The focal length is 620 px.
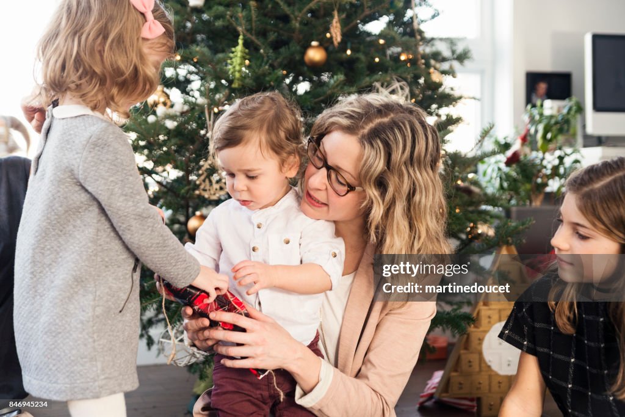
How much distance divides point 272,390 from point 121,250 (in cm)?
44

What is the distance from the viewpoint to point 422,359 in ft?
7.90

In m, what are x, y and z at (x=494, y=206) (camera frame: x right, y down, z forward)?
(0.69, -0.01, 2.35)

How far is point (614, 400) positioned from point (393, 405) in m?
0.45

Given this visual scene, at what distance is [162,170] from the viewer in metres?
2.21

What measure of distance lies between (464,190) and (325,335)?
1.30 metres

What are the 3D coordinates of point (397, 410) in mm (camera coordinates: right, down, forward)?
(355, 848, 2590)

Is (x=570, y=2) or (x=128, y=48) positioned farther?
(x=570, y=2)

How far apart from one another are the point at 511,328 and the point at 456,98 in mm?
1182

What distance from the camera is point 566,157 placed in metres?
3.85

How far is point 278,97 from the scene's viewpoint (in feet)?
4.80

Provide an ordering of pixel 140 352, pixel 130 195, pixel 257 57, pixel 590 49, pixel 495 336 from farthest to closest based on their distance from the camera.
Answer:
pixel 590 49 > pixel 140 352 > pixel 495 336 > pixel 257 57 > pixel 130 195

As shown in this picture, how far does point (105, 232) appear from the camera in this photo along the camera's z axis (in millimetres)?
1058

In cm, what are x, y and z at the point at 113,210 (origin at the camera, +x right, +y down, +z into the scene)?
(-33, 0, 101)

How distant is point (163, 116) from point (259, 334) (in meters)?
1.04

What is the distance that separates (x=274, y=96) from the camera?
1.46 meters

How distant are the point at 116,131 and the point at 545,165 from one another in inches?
124

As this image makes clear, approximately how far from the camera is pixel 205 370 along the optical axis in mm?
2115

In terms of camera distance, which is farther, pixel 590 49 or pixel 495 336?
pixel 590 49

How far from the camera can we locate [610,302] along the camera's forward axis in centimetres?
121

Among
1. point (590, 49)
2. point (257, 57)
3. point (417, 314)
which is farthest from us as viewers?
point (590, 49)

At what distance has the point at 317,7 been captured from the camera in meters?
2.09

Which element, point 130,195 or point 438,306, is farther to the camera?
point 438,306
